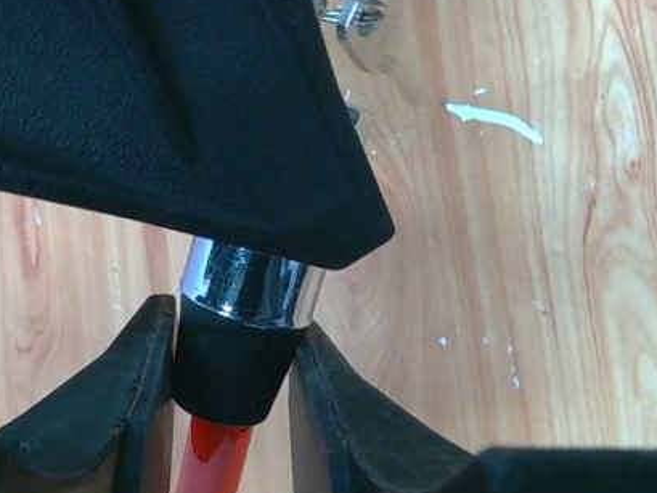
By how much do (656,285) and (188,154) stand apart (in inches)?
6.25

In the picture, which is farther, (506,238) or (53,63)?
(506,238)

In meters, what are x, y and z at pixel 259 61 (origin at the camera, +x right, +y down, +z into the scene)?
(-0.009, -0.024, 0.088)

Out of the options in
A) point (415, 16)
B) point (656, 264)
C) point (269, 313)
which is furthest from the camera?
point (415, 16)

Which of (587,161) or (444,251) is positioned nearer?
(587,161)

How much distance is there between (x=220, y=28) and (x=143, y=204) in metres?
0.025

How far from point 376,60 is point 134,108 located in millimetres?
182

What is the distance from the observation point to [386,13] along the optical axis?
0.253 meters

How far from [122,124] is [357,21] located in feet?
0.628

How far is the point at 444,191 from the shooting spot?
0.777ft

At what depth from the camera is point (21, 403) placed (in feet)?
1.141

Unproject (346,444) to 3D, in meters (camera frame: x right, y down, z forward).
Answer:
(0.002, 0.023, 0.082)

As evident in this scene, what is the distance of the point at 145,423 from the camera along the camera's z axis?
0.299ft

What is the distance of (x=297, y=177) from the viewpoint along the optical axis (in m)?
0.096

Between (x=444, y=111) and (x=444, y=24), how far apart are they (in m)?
0.030

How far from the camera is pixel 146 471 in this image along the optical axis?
9.7cm

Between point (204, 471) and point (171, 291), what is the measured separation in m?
0.173

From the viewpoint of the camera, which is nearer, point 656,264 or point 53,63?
point 53,63

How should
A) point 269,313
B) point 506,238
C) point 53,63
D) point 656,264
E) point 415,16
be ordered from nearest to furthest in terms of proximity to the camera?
point 53,63 < point 269,313 < point 656,264 < point 506,238 < point 415,16

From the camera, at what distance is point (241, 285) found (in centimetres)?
11.4

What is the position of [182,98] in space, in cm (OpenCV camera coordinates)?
(-1.9, -1.9, 8.6)

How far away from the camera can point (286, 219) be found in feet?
0.320

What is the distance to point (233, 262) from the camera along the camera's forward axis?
113mm
